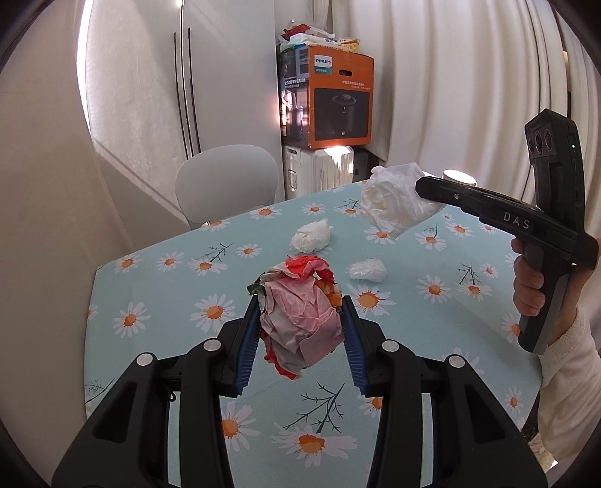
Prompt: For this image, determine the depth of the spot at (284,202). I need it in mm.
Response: 519

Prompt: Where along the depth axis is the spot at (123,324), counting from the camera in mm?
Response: 240

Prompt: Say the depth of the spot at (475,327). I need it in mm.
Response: 225

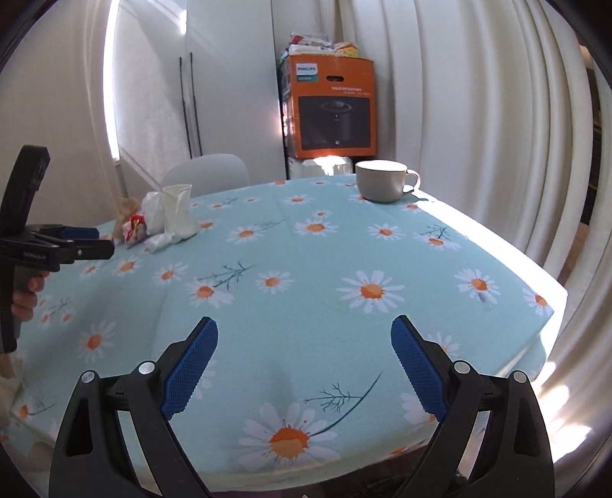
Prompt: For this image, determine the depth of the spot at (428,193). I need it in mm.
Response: 850

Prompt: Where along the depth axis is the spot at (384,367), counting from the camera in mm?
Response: 152

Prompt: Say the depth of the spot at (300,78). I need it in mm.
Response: 845

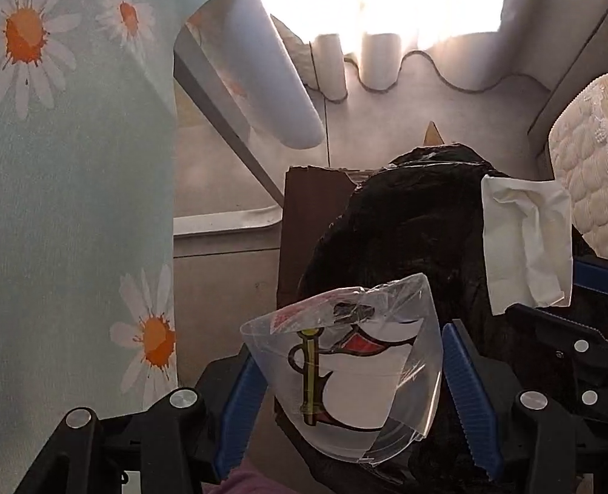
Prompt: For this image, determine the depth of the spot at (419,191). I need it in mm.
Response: 265

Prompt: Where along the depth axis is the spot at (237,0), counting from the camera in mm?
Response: 256

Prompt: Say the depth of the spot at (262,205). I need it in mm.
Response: 790

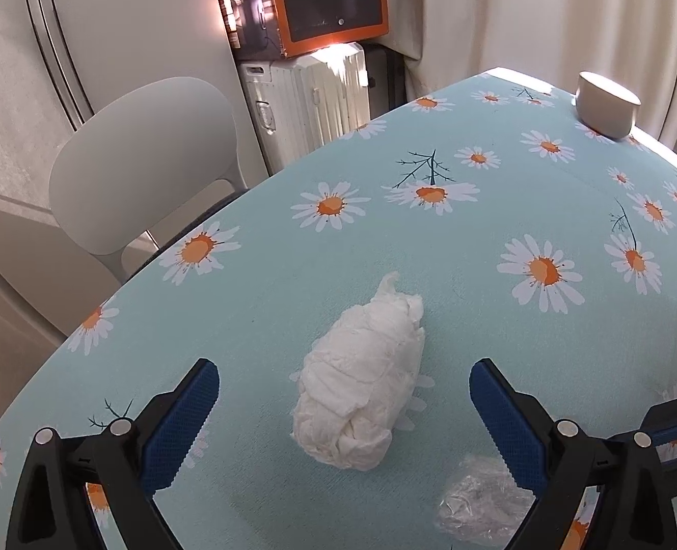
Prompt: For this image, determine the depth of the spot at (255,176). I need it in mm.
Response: 1132

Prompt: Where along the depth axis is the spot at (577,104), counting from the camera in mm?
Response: 284

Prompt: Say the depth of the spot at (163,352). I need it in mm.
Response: 165

